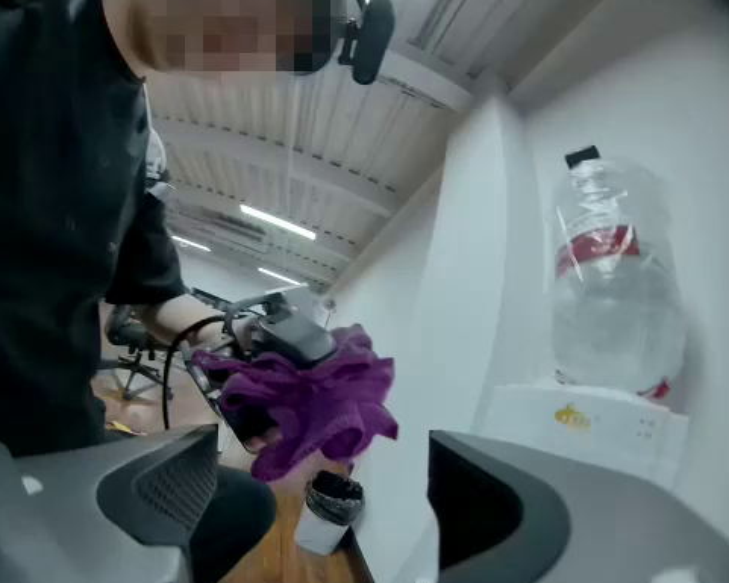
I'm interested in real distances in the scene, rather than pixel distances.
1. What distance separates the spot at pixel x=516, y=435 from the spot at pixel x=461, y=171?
1426 mm.
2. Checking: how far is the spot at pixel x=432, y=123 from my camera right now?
1989 mm.
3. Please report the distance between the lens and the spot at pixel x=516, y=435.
274 mm.
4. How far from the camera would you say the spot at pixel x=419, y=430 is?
723 mm.
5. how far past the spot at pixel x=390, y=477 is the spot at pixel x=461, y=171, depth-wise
602 mm.
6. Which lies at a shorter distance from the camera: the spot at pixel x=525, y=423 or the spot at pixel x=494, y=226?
The spot at pixel x=525, y=423.
